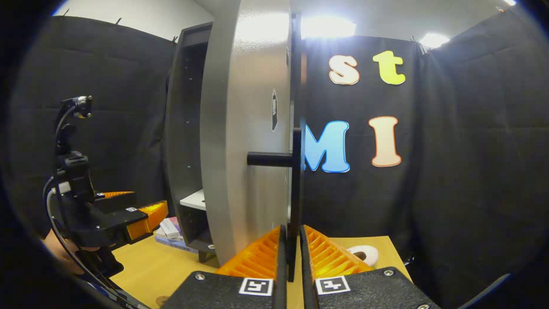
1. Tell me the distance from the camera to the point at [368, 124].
35.1 inches or so.
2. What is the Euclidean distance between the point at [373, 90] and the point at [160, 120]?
Around 44.4 inches, point to point.
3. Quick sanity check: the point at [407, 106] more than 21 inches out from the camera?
Yes.
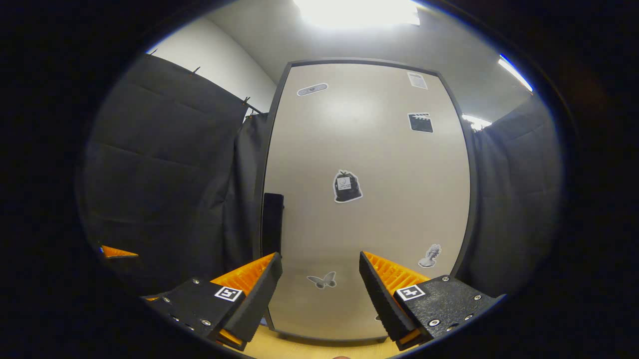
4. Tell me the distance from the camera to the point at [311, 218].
9.3 inches or so.
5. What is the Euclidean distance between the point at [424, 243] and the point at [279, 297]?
Around 11.2 inches, point to point.
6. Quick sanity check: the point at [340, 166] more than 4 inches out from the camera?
Yes.
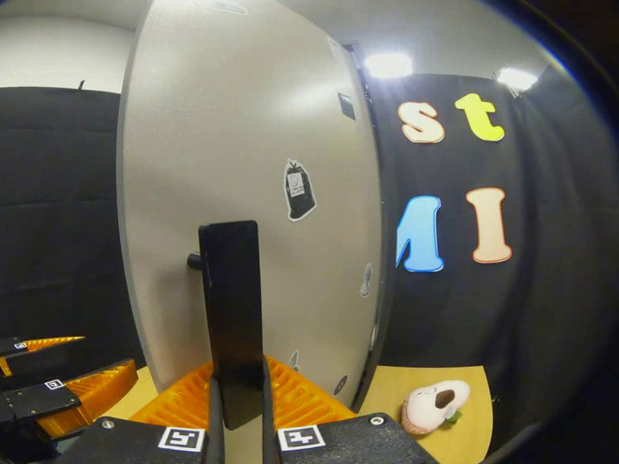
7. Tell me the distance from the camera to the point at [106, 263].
23.4 inches or so.
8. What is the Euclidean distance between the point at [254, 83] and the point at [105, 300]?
Around 32.0 inches, point to point.
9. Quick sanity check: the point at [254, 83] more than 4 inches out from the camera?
Yes.
